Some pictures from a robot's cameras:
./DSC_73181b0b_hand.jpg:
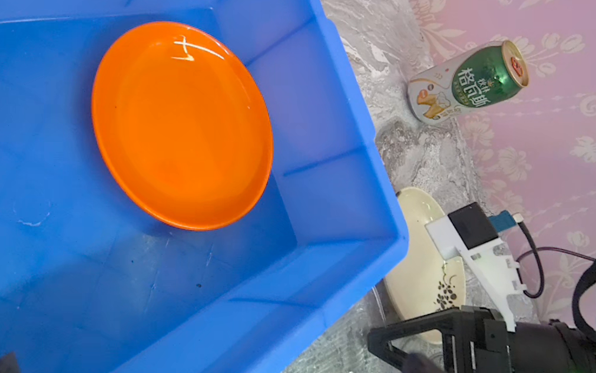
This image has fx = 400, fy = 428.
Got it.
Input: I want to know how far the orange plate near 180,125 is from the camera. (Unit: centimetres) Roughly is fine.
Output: 28 centimetres
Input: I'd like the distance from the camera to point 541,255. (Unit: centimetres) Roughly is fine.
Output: 72 centimetres
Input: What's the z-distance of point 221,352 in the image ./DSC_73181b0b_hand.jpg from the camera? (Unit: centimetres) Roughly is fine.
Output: 21 centimetres
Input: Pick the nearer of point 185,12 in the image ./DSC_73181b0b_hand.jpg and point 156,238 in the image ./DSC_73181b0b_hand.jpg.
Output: point 156,238 in the image ./DSC_73181b0b_hand.jpg
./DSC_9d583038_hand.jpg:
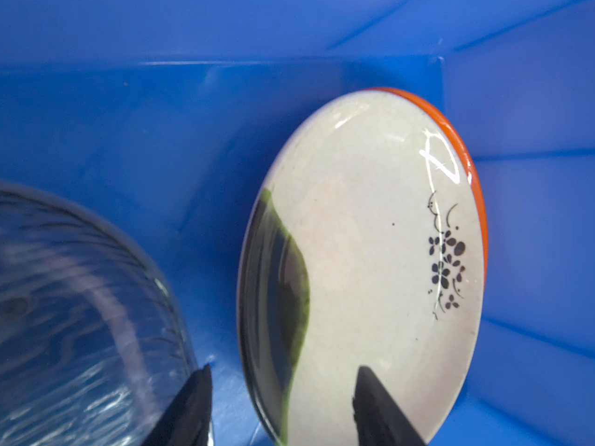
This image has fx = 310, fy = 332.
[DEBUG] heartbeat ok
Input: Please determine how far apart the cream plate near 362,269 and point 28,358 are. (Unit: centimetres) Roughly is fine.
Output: 13 centimetres
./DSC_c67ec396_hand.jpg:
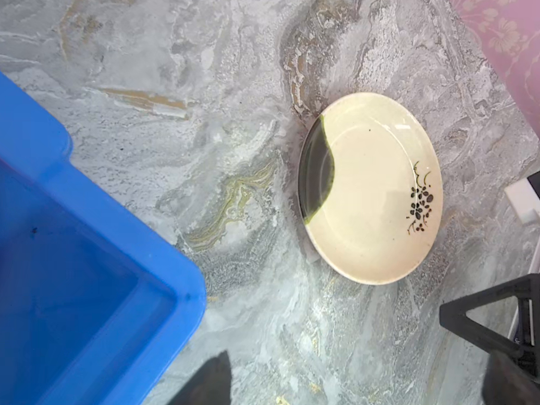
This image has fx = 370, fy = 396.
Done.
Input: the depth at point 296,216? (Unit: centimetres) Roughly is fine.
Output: 29 centimetres
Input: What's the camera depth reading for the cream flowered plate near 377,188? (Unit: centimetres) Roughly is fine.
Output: 32 centimetres
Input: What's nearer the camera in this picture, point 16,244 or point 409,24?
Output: point 16,244
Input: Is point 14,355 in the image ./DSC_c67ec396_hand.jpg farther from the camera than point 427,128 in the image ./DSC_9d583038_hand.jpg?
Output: yes
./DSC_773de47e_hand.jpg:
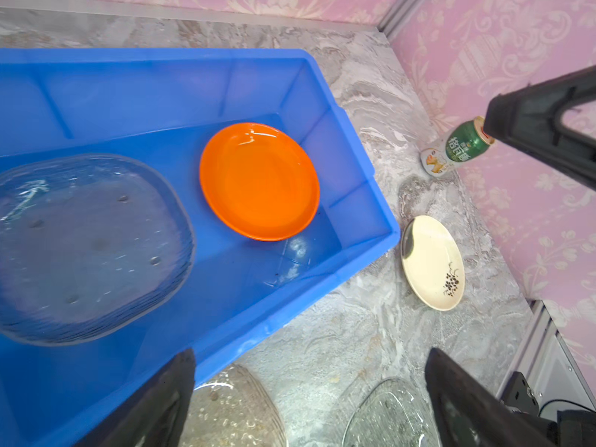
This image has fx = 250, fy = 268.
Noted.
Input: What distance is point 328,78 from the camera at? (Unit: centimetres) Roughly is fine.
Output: 46 centimetres
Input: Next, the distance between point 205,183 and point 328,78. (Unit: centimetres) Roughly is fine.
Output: 32 centimetres
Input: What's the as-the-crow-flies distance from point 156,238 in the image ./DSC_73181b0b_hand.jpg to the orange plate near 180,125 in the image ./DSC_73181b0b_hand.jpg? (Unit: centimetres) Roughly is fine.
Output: 8 centimetres
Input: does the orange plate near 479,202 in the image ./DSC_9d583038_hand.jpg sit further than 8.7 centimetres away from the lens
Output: yes
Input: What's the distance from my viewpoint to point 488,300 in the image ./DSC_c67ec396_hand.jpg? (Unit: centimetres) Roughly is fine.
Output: 26 centimetres
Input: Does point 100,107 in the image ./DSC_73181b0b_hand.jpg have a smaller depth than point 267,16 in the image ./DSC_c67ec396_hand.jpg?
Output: yes
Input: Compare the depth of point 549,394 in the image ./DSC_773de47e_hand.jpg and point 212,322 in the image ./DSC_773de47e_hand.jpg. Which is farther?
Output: point 549,394 in the image ./DSC_773de47e_hand.jpg
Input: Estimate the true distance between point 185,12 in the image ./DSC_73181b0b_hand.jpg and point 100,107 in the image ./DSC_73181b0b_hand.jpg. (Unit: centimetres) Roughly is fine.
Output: 13 centimetres
